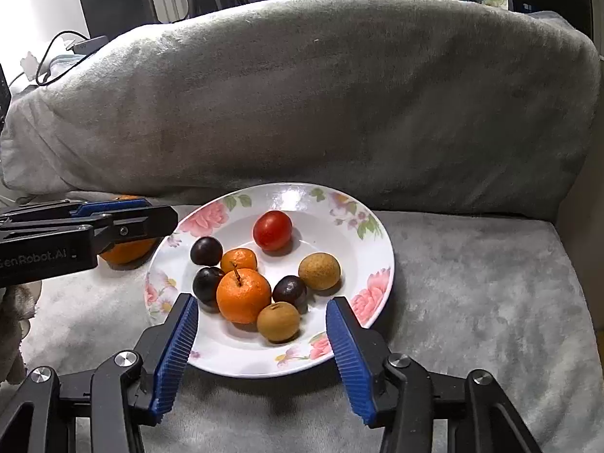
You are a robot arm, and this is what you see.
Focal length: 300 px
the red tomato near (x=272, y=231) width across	3 centimetres
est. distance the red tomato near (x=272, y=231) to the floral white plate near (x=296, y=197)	5 centimetres
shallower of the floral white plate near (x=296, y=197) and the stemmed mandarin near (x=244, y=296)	the stemmed mandarin
